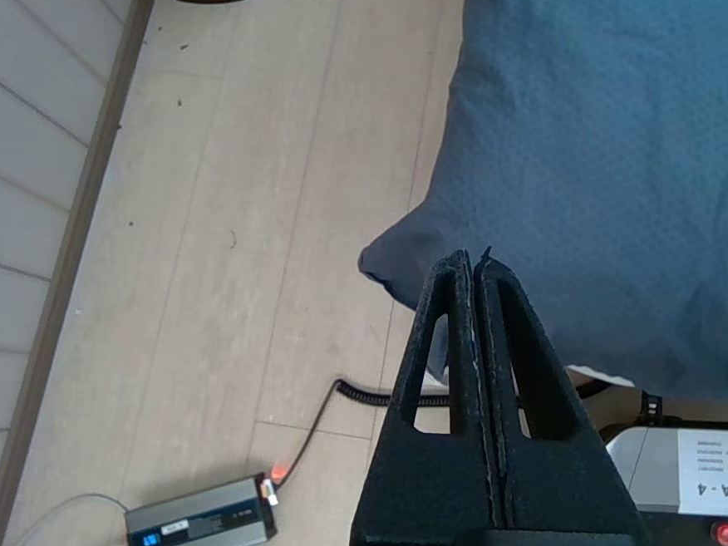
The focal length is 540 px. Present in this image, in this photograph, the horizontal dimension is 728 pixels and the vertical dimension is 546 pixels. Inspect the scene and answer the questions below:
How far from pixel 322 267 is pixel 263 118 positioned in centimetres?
36.4

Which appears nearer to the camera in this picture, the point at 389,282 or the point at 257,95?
the point at 389,282

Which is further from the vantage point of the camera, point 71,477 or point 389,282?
point 71,477

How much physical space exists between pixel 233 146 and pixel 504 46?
85.9cm

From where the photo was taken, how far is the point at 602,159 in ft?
1.15

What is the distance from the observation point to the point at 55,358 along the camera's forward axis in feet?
3.74

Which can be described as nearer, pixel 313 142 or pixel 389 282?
pixel 389 282

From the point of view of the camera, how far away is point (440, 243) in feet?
1.42

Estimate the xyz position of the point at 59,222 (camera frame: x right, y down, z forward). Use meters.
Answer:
(-0.620, -0.102, 1.173)

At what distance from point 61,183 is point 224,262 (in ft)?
1.24

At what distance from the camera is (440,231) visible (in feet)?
1.40

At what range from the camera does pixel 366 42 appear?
3.815 feet

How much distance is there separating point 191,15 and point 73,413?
35.54 inches

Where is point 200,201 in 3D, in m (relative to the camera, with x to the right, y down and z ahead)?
(-0.333, -0.146, 1.156)

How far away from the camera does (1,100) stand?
100.9 centimetres

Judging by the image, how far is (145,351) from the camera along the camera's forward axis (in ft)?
3.58

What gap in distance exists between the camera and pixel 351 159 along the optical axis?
109.6 cm

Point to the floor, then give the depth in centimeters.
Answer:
[240, 232], 111.1 centimeters
